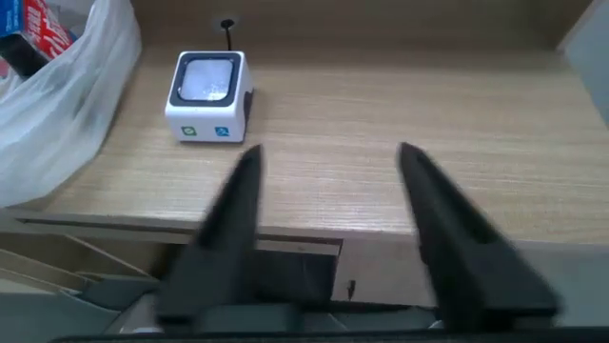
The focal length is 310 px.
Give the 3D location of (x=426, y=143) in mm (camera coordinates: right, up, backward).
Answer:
(156, 33, -397)

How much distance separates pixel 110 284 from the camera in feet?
3.163

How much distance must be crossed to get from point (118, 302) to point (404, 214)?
0.958 meters

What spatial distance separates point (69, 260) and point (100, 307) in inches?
6.56

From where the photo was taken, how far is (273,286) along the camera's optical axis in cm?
89.6

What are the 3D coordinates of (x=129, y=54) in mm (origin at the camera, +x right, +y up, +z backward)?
(-278, 183, -497)

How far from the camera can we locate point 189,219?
0.368 m

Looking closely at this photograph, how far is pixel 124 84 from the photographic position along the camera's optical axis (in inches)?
19.08

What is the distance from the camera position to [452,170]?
37.9 cm

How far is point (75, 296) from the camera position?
949 mm

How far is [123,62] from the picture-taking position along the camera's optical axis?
48.3cm

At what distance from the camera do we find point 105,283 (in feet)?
3.165

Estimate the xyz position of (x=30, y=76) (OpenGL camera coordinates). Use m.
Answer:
(-0.341, 0.116, -0.389)

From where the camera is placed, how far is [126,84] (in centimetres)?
48.9
